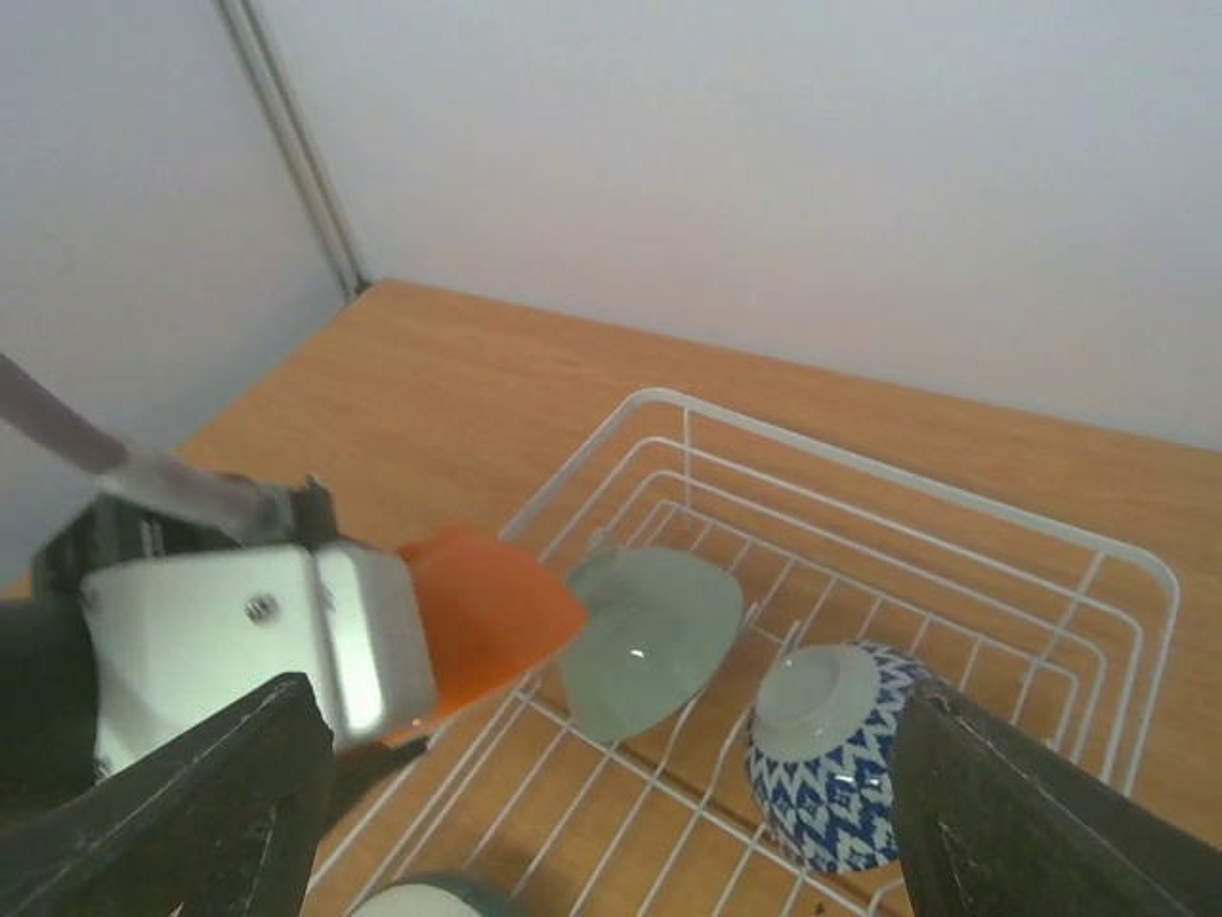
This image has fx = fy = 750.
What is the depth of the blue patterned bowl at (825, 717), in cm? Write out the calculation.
True span ≈ 9.9 cm
Opposite edges: (809, 864), (850, 645)
Apparent span = √((850 − 809)² + (864 − 645)²) = 223 px
Depth = focal length × true span ÷ apparent span = 750 × 9.9 ÷ 223 = 33.3 cm
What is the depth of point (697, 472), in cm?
59.1
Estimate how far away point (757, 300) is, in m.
0.646
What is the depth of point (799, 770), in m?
0.332
